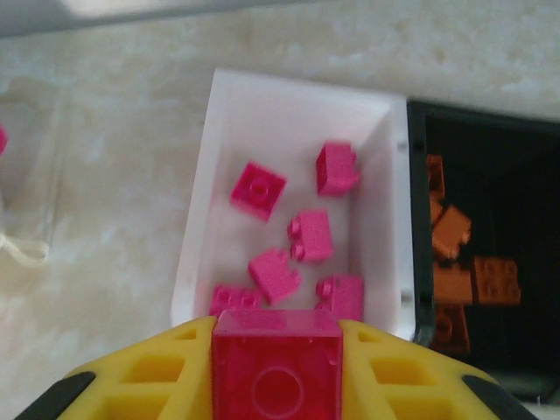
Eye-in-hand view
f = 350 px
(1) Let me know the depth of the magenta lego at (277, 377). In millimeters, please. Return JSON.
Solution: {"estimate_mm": 77}
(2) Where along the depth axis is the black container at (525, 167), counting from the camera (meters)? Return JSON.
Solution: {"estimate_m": 0.254}
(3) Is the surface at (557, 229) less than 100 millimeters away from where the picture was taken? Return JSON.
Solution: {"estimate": false}
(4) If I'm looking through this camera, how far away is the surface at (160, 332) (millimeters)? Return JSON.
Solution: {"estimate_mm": 234}
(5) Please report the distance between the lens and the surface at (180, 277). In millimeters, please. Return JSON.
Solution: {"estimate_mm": 169}
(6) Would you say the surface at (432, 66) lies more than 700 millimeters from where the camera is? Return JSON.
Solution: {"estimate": false}
